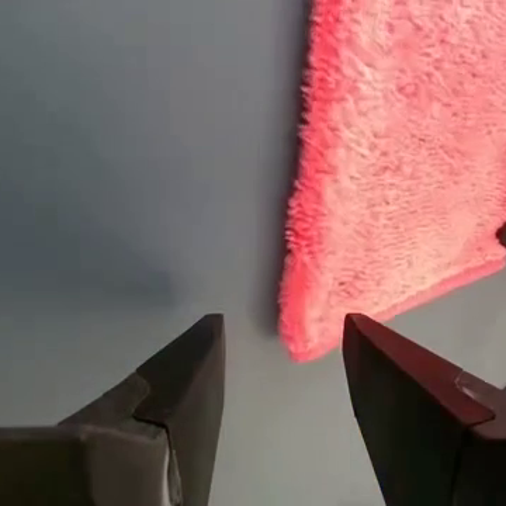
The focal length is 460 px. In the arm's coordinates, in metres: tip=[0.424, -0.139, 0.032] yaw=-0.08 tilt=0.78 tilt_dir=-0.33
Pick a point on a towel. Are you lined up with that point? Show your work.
Towel: at (444, 79)
Where the gripper would land if lowered straight down: (207, 289)
Offset right in the picture ≈ 0.085 m
Offset up in the picture ≈ 0.049 m
Picture right, in the arm's axes = (cos(yaw), sin(yaw)) = (cos(-0.08), sin(-0.08)) = (0.997, -0.080)
Picture up, in the arm's axes = (-sin(yaw), cos(yaw)) = (0.080, 0.997)
Move = offset right × picture right + offset up × picture up = 0.085 × (0.997, -0.080) + 0.049 × (0.080, 0.997) = (0.089, 0.042) m
New position = tip + move = (0.424, -0.139) + (0.089, 0.042) = (0.513, -0.097) m
Distance to move = √(0.089² + 0.042²) = 0.098 m
Lined up (within 0.02 m)? 0.098 ≥ 0.02, so no
